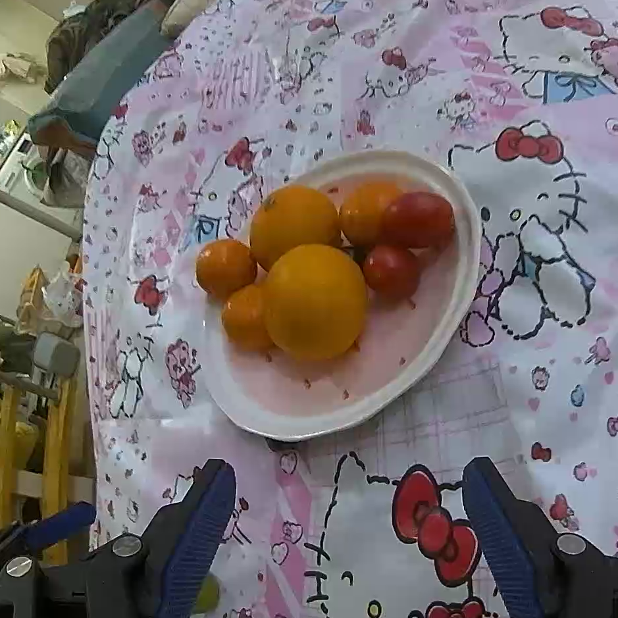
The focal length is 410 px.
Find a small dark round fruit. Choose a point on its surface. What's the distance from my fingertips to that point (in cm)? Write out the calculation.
Where the fingertips would meet: at (352, 472), depth ≈ 12.9 cm
Small dark round fruit: at (391, 268), depth ≈ 20.7 cm
Ahead = object depth - fingertip depth = 20.7 - 12.9 = 7.8 cm
Right of the fingertips ≈ 2.1 cm
Down from the fingertips ≈ -8.4 cm
Distance = √(ahead² + right² + down²) = √(7.8² + 2.1² + (-8.4)²) = 11.7 cm
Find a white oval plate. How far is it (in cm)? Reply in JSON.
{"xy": [274, 396], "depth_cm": 24.0}
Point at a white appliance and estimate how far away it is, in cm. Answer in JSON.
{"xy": [33, 206], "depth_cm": 184.5}
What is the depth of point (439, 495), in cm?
17.7
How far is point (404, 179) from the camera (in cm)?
23.2
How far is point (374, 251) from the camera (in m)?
0.21
